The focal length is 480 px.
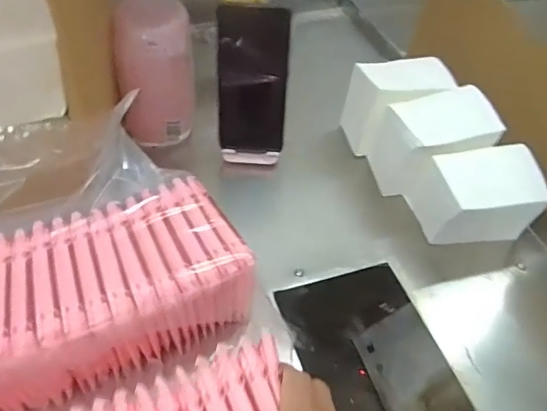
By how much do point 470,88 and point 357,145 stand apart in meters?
0.138

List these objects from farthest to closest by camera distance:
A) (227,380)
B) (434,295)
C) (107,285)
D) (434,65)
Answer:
(434,65) → (434,295) → (107,285) → (227,380)

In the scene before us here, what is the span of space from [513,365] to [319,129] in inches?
13.76

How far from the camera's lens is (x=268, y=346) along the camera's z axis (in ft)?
1.122

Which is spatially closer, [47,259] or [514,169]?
[47,259]

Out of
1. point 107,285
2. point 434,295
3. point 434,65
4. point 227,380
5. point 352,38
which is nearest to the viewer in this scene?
point 227,380

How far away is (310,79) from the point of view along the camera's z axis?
0.697 m

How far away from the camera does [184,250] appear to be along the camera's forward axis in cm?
39.7

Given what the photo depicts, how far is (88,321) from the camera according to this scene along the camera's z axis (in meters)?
0.346

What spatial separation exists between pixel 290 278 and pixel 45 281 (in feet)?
0.734

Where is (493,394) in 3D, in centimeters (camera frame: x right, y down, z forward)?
(18.4, 15.8, 40.5)

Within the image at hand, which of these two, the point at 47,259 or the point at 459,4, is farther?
the point at 459,4

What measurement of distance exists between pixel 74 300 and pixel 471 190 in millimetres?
356

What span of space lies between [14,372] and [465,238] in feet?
1.341

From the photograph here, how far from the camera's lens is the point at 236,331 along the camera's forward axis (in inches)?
13.55

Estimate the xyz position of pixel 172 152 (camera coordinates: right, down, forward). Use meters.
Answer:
(-0.122, -0.064, 0.587)

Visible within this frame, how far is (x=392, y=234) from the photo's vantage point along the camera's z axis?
20.92 inches

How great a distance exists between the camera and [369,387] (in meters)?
0.568

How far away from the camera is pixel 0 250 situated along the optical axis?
381 millimetres

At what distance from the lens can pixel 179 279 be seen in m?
0.377

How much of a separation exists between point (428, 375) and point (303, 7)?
617mm

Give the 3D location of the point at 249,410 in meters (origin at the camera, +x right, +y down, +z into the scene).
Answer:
(-0.015, 0.130, 0.308)
